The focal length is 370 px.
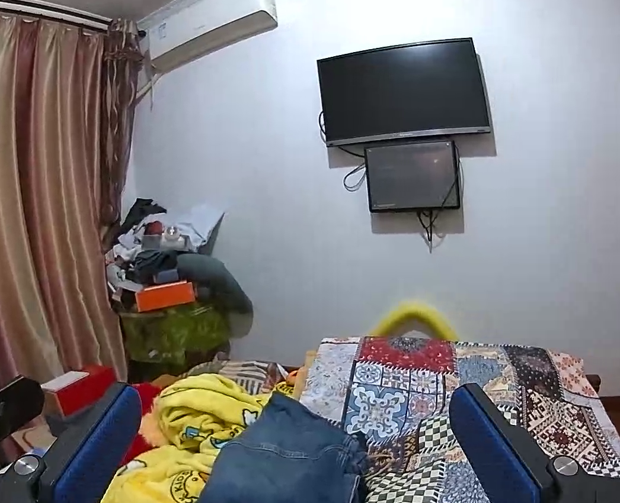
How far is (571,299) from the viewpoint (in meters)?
1.31

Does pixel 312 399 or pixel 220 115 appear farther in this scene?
pixel 220 115

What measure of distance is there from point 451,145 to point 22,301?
6.574 feet

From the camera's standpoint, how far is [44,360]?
1.33 metres

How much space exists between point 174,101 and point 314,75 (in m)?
0.91

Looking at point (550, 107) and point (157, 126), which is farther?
point (157, 126)

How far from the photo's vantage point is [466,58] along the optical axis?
4.259ft

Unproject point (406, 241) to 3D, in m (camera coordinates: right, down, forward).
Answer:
(0.429, -0.047, 1.585)

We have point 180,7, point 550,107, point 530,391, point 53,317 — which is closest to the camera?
point 530,391

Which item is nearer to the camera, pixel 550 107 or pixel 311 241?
pixel 550 107

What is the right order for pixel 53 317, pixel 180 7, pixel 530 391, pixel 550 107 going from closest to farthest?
pixel 530 391, pixel 550 107, pixel 53 317, pixel 180 7

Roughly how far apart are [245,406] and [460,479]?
44.6cm

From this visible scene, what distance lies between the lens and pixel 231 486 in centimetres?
43.0

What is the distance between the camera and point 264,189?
5.982ft

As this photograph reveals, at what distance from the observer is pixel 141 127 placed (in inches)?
83.31

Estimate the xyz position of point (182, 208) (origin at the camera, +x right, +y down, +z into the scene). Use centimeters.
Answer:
(-74.2, -26.1, 204.4)

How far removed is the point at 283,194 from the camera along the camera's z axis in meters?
1.78

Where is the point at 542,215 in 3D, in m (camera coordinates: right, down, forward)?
(0.990, -0.174, 1.329)

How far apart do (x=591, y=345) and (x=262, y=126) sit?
1.93 meters

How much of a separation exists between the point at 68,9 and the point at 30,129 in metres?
0.89

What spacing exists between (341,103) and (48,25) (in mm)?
1775

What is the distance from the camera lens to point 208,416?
0.64m

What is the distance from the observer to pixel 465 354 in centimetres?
83.5
